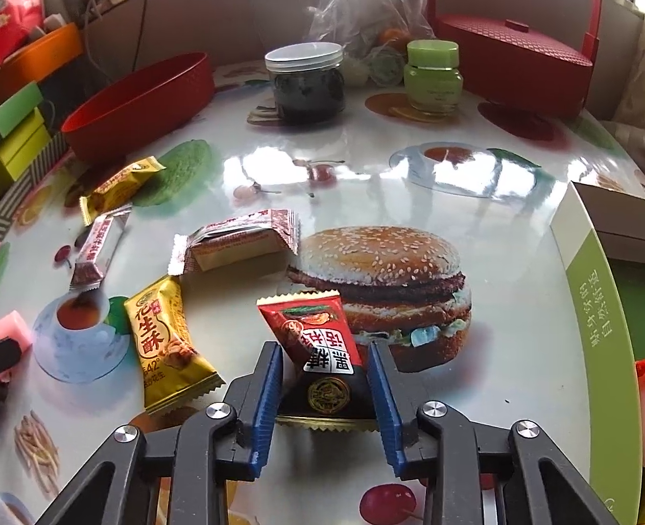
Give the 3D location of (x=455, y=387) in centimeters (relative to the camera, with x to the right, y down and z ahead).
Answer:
(5.6, 5.2, 11.5)

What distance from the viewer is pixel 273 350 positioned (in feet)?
0.343

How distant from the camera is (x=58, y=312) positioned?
0.163 meters

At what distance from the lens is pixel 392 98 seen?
28.1cm

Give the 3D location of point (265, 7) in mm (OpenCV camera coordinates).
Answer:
(-92, -414, 381)

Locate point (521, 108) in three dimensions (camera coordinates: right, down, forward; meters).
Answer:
(0.217, -0.169, 0.262)

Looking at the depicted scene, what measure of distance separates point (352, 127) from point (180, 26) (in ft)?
1.439

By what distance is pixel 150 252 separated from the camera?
18.4 cm

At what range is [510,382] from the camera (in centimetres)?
11.2

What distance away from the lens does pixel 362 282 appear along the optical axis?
153 mm

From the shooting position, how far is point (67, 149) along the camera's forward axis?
1.239ft

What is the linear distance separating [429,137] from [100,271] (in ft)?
0.856

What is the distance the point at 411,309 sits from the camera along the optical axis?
0.141 meters

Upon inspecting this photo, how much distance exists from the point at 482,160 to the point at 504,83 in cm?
14.3

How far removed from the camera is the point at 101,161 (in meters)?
0.282

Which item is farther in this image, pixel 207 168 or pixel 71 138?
pixel 71 138

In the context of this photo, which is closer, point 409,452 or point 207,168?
point 409,452

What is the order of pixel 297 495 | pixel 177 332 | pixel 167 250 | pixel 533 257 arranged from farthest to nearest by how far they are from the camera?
1. pixel 167 250
2. pixel 533 257
3. pixel 177 332
4. pixel 297 495

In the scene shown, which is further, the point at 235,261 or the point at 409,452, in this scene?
the point at 235,261

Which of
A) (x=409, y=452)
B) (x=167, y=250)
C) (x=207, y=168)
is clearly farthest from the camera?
(x=207, y=168)

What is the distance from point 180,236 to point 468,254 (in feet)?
0.552

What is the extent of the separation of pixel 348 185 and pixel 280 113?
13.2 cm

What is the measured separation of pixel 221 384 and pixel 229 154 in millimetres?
191
